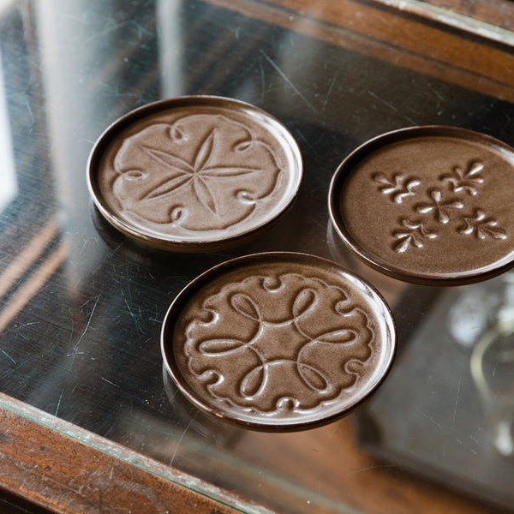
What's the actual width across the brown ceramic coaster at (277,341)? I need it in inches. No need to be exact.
4 inches
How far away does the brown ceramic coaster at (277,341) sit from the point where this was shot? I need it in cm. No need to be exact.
67 centimetres
